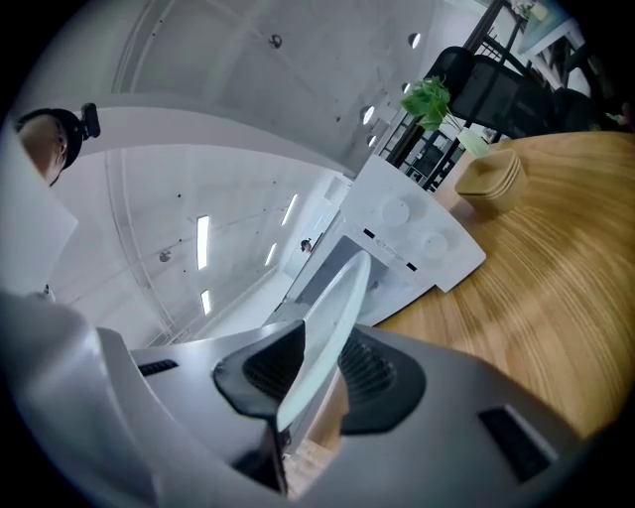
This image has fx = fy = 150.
The distance between the camera and the point at (306, 134) comes out to 2.42 m.
Judging by eye, the point at (289, 270) is 5.76 m from the camera.
Comparing the point at (285, 238) and the point at (326, 122), the smaller distance from the camera belongs to the point at (326, 122).
